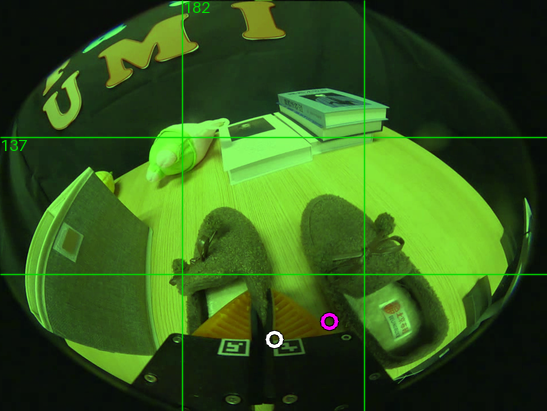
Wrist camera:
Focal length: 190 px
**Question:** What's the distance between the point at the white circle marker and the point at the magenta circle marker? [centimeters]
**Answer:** 11.5 cm

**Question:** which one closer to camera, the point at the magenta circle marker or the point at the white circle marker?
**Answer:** the point at the white circle marker

